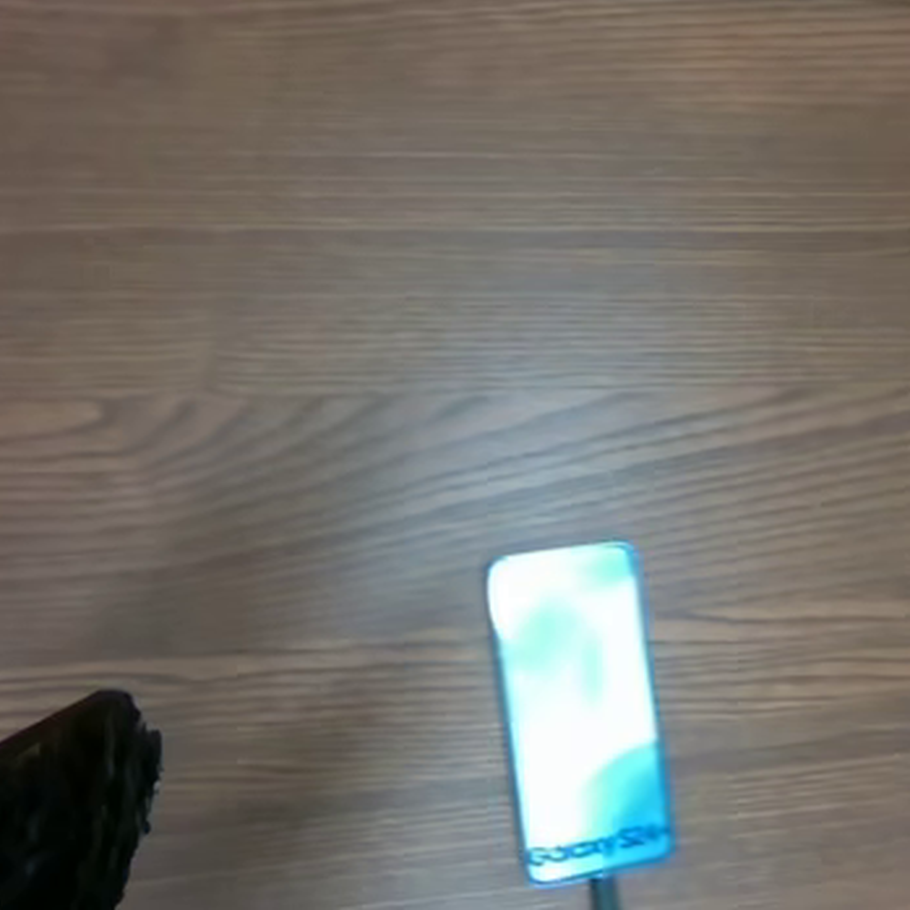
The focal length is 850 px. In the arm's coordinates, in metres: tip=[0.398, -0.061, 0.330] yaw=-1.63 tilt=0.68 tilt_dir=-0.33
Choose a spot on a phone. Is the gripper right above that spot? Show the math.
Phone: pixel (564, 593)
Going straight down, the gripper lands at: (416, 640)
Offset right in the image ≈ 0.072 m
Offset up in the image ≈ 0.024 m
Image right, in the arm's axes = (cos(yaw), sin(yaw)) = (cos(-1.63), sin(-1.63)) = (-0.059, -0.998)
Image up, in the arm's axes = (-sin(yaw), cos(yaw)) = (0.998, -0.059)
Move = offset right × image right + offset up × image up = 0.072 × (-0.059, -0.998) + 0.024 × (0.998, -0.059) = (0.020, -0.073) m
Goal = tip + move = (0.398, -0.061) + (0.020, -0.073) = (0.418, -0.134) m
Length of the move = √(0.020² + (-0.073)²) = 0.076 m
Lined up (within 0.02 m)? 0.076 ≥ 0.02, so no
